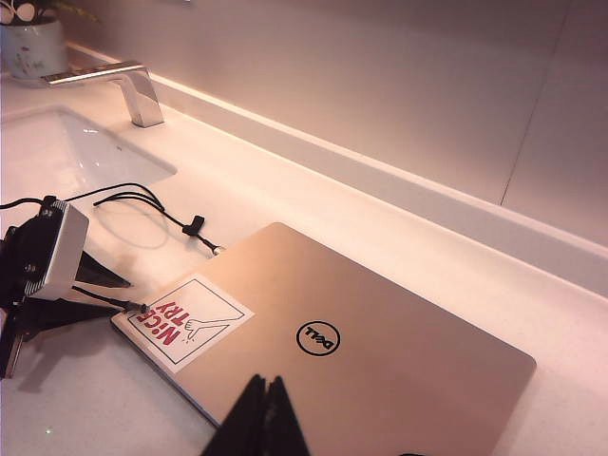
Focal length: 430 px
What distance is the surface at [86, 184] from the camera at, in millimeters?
~652 millimeters
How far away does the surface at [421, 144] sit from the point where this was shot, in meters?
~0.57 meters
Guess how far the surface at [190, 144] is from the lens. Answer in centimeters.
~77 centimeters
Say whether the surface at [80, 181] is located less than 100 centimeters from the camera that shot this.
Yes
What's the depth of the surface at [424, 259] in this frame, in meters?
~0.53 meters
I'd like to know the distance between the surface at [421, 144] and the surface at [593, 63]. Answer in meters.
~0.21 meters
